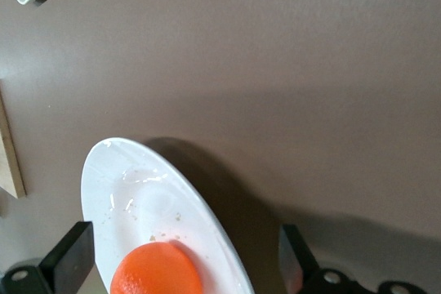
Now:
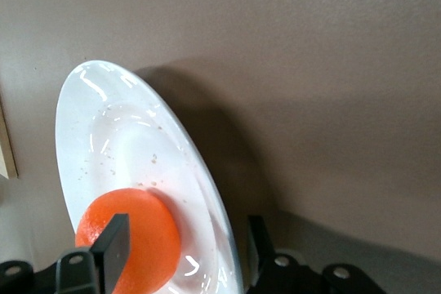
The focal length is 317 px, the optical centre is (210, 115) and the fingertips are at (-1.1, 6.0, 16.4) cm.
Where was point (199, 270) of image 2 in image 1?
out of view
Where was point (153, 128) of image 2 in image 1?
[176, 193]
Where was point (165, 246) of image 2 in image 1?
out of view
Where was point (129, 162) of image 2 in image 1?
[152, 215]
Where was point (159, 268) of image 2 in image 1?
out of view
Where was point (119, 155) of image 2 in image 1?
[142, 207]
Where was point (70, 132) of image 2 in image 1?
[95, 186]
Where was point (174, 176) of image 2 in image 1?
[197, 235]
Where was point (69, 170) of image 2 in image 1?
[94, 215]
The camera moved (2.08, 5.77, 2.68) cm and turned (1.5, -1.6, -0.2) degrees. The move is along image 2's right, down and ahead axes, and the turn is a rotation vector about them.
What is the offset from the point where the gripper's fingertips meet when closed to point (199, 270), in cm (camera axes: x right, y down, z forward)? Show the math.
Same point in image 1: out of view, so can't triangulate
Depth by eye ≈ 21.3 cm
Right of the camera = (x - centre x) · depth / focal length = (199 - 210) · 21.3 / 317 = -0.7 cm
Down from the camera = (y - centre y) · depth / focal length = (270 - 115) · 21.3 / 317 = 10.4 cm
From the fingertips = (right, down, depth) - fingertips = (-0.7, 10.4, 21.3) - (-1.1, 6.0, 16.4) = (0.4, 4.4, 4.9) cm
Would the fingertips close on that exact spot? no
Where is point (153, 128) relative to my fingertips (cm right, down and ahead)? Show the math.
Same point in image 1: (176, 193)
Lens distortion: small
Without the rotation = (176, 193) rotated by (-1.5, 1.6, 0.2) degrees = (184, 202)
Disparity in y = 202 - 128 = 74 px
Pixels from centre = 202 - 115 = 87 px
Depth = (focal length · move down - pixels from centre · move ahead) / disparity = (317 · 5.77 - 87 · 2.68) / 74 = (1829.09 - 233.16) / 74 = 1595.93 / 74 = 21.6 cm
Right of the camera = (x - centre x) · depth / focal length = (153 - 210) · 21.6 / 317 = -3.9 cm
Down from the camera = (y - centre y) · depth / focal length = (128 - 115) · 21.6 / 317 = 0.9 cm
From the fingertips = (right, down, depth) - fingertips = (-3.9, 0.9, 21.6) - (-1.1, 6.0, 16.4) = (-2.8, -5.1, 5.2) cm
Would the fingertips close on that exact spot? no
